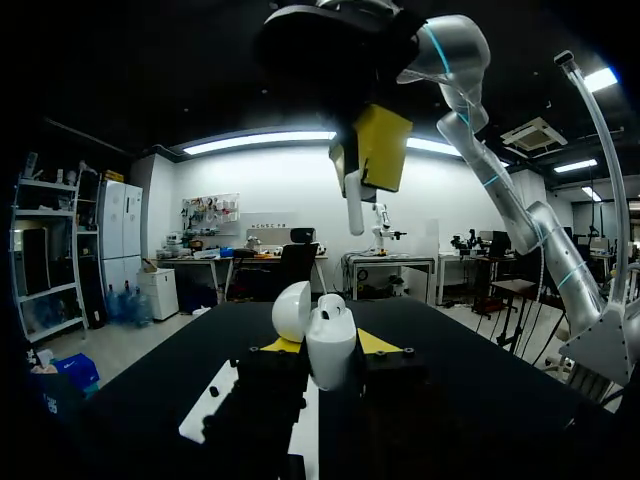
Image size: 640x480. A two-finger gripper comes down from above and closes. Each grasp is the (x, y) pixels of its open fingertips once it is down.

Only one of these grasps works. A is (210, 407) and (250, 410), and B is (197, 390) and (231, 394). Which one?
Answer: B

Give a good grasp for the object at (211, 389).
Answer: [[210, 402], [217, 383]]

